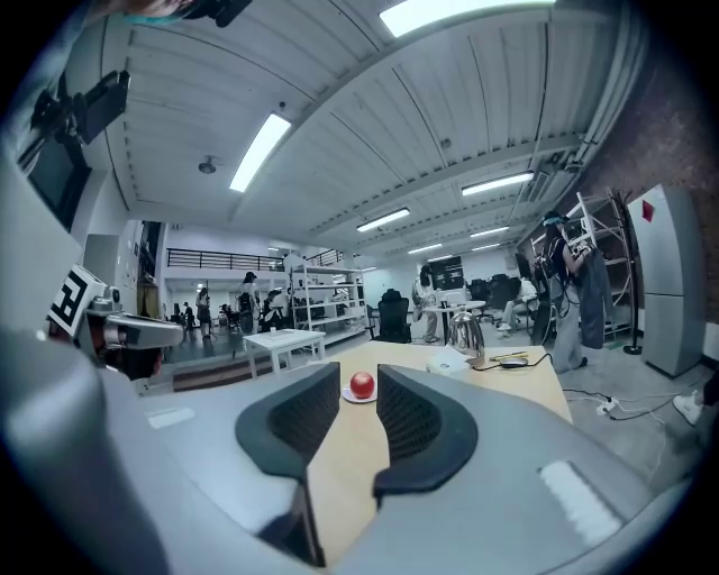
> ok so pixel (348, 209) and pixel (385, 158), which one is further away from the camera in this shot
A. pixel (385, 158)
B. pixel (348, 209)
B.
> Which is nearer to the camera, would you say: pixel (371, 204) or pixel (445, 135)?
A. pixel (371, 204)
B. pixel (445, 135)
B.
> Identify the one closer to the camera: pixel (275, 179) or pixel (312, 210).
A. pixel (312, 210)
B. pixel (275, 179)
B.
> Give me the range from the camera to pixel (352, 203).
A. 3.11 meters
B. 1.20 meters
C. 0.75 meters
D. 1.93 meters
A.
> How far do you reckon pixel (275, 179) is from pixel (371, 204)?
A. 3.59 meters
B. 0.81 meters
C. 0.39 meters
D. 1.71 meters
D.
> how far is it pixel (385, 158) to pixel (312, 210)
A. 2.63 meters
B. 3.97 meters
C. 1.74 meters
C.
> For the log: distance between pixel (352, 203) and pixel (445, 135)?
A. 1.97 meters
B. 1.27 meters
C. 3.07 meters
A.
